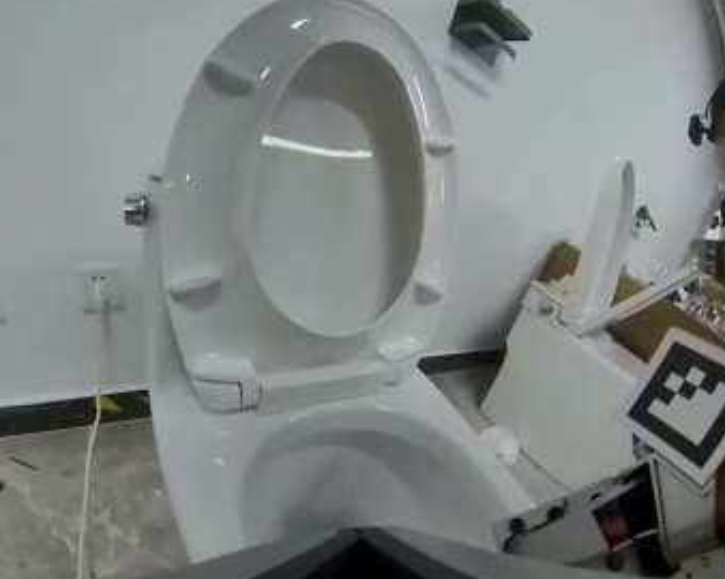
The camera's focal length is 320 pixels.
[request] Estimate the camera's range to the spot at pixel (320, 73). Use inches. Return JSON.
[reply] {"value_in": 12.6}
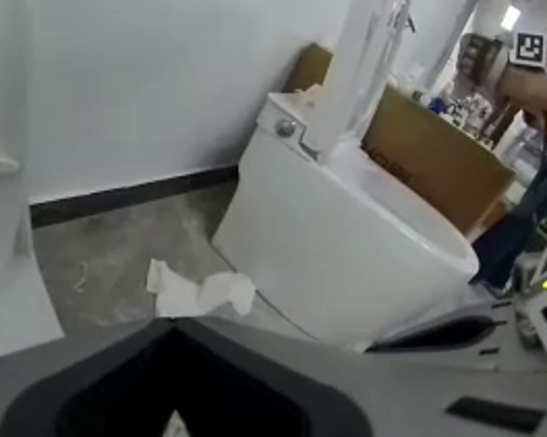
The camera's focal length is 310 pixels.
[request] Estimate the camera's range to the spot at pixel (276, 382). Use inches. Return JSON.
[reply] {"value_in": 3.0}
